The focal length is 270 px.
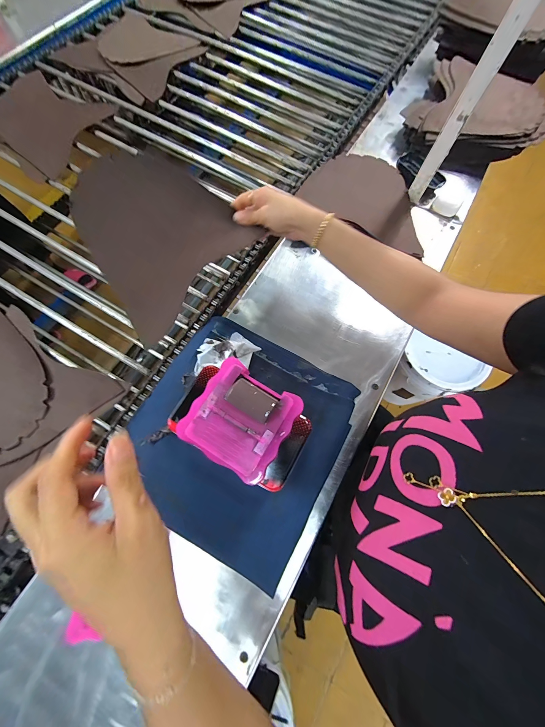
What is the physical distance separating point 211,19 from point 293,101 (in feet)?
1.413

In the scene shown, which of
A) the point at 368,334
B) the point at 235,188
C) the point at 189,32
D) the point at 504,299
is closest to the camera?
the point at 504,299

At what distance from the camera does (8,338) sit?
1.529ft

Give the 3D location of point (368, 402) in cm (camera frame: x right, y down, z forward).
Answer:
(15.6, 6.4, 44.9)

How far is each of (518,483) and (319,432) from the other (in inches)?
9.73

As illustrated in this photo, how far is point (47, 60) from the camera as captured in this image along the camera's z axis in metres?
0.717

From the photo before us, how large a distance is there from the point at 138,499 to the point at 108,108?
93.0cm

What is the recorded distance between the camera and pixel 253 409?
0.307 meters

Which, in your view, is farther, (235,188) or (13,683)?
(235,188)

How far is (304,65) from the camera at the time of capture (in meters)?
0.761

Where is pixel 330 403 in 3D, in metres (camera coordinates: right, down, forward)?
(0.089, 0.063, 0.424)

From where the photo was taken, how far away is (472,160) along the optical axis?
0.622 metres

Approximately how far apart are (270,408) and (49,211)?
2.126 feet

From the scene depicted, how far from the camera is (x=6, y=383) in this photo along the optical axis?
1.458 feet

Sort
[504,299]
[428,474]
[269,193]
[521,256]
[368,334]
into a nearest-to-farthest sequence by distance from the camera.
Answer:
[428,474] < [504,299] < [269,193] < [368,334] < [521,256]

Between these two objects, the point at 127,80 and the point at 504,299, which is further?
the point at 127,80

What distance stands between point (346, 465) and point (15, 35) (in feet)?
4.669

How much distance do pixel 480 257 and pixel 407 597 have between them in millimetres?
1826

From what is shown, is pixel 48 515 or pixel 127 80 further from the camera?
pixel 127 80

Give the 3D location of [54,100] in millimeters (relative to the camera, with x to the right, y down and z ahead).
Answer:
(-538, -649, 677)

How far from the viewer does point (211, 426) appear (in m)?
0.298

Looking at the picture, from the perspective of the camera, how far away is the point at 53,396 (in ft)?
1.450

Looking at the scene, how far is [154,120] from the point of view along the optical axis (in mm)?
669
